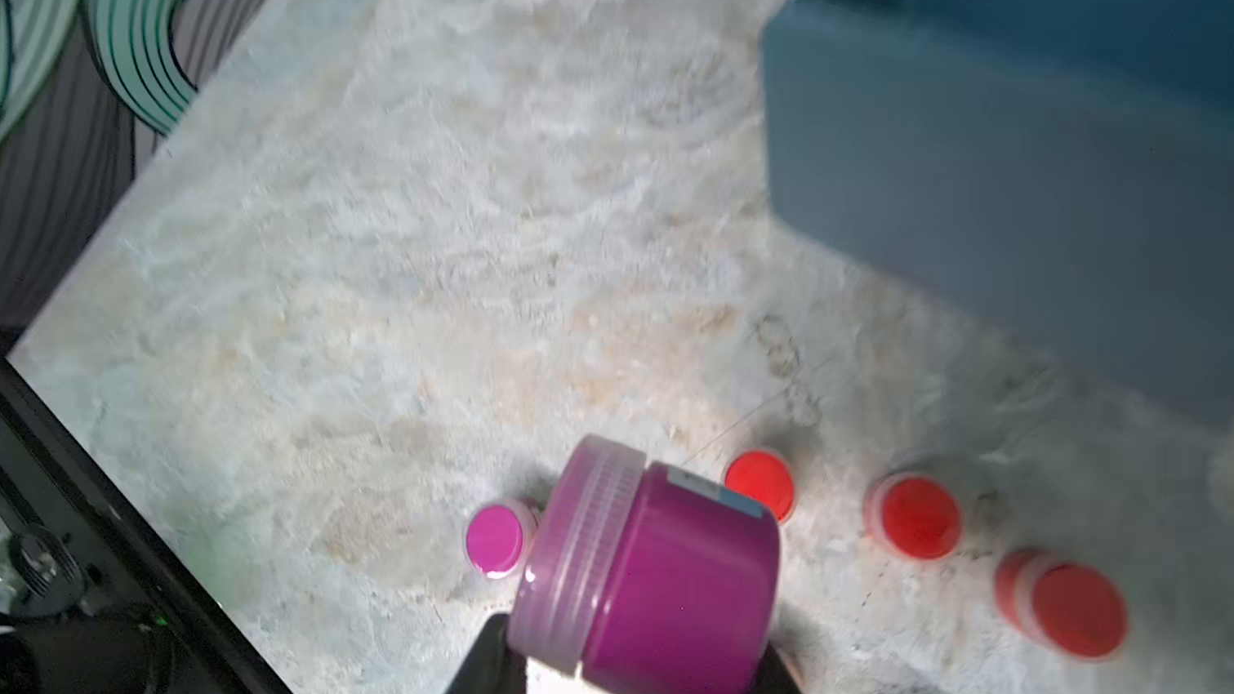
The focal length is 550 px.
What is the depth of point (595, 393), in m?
0.300
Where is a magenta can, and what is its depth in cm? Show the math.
Location: (652, 572)
Endpoints: (536, 537), (767, 633)
Apparent size = sqrt((767 - 536)**2 + (633 - 537)**2) = 250 px
True size ~ 3.1 cm
Depth = focal length * true size / apparent size = 550 * 3.1 / 250 = 6.8 cm
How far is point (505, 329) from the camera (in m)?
0.323
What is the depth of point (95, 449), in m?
0.372
